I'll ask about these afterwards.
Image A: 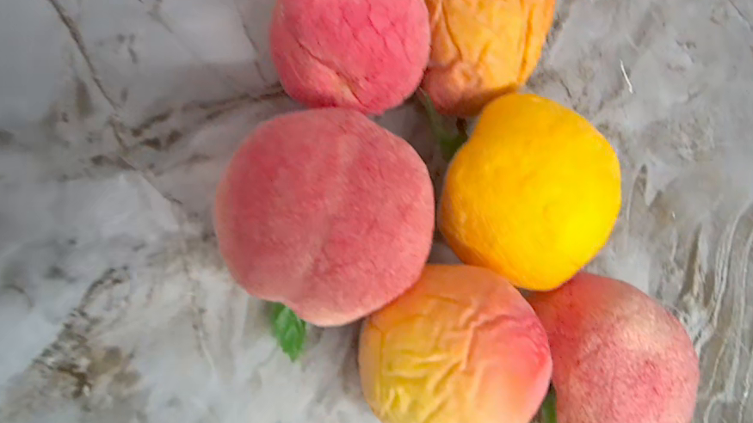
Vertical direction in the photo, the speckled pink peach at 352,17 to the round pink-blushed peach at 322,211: down.
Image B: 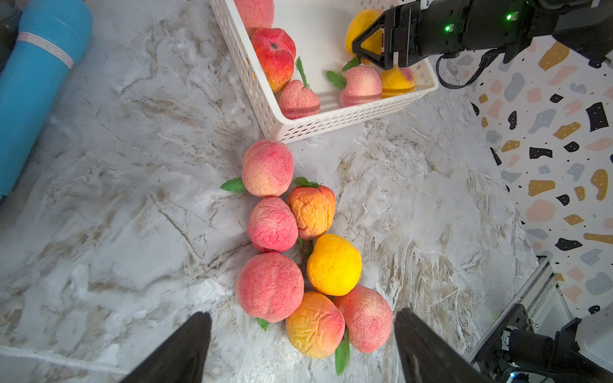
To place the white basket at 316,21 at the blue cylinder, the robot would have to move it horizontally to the left in the image.
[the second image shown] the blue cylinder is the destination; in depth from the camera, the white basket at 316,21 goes closer
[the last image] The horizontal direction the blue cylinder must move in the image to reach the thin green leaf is right.
